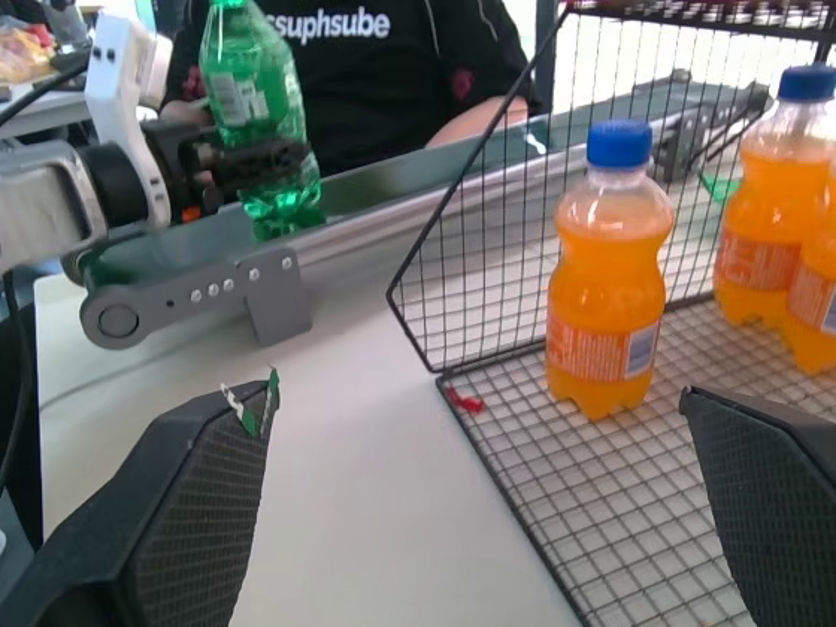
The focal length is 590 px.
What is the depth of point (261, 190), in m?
0.412
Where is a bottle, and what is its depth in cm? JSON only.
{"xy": [615, 217], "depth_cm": 27.4}
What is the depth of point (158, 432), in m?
0.075
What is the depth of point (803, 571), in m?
0.070
